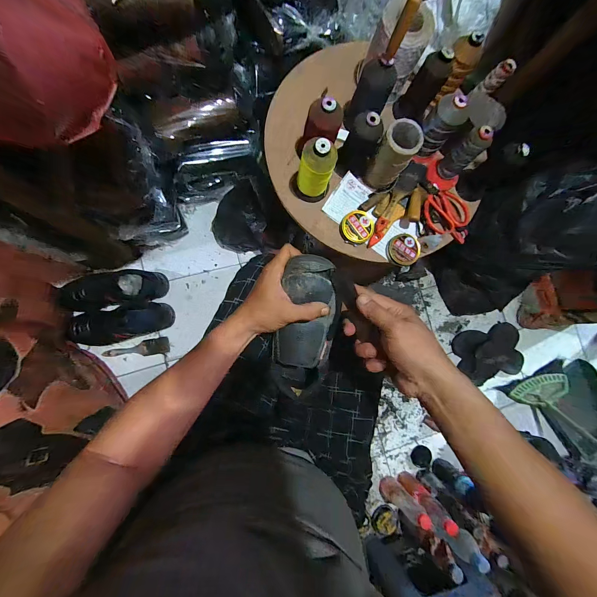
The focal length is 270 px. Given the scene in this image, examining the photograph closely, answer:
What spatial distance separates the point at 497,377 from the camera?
96.4cm

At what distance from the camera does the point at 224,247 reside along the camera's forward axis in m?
0.892

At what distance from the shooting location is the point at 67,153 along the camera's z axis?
0.489m

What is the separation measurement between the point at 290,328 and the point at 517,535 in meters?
0.328

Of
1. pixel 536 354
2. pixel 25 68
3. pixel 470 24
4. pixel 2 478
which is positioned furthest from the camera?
pixel 536 354

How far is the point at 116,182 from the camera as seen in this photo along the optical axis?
585 mm

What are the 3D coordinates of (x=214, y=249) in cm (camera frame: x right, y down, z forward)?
(-28.2, -16.3, 89.1)

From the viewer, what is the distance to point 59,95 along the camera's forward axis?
282 millimetres

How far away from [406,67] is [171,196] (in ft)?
2.087

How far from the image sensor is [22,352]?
1.938 feet

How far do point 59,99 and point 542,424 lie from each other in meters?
1.498

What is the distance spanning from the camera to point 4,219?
1.674 ft

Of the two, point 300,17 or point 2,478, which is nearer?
point 2,478

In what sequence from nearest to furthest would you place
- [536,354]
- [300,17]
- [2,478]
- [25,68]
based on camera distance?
[25,68]
[2,478]
[300,17]
[536,354]

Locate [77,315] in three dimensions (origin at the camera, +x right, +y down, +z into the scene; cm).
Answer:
(-62.5, 4.9, 74.9)

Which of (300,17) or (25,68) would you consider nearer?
(25,68)

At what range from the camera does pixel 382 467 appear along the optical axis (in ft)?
2.942

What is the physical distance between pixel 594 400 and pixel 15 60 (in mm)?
1734

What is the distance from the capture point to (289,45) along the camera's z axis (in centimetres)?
64.2

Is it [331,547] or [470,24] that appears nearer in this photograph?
[331,547]

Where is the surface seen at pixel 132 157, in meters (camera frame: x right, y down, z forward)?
(-0.364, -0.310, 0.583)

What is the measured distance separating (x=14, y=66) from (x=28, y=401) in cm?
61.0

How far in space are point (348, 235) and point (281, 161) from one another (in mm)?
223
